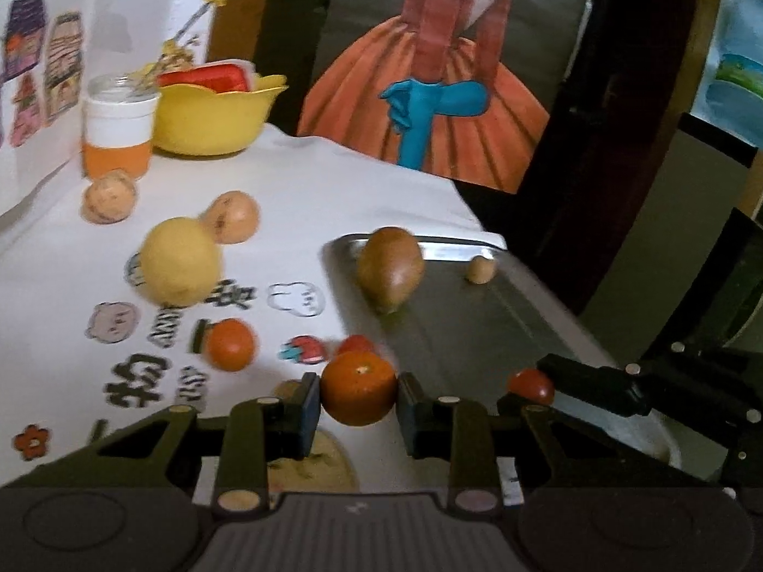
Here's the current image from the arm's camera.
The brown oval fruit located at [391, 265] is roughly 2.2 in across.
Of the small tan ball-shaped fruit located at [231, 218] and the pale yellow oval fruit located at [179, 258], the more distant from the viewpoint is the small tan ball-shaped fruit.
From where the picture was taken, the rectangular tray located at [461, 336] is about 11.9 in away.
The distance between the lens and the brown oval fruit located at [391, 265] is 11.5 in.
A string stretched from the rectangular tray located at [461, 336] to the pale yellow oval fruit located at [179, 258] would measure 8.2 in.
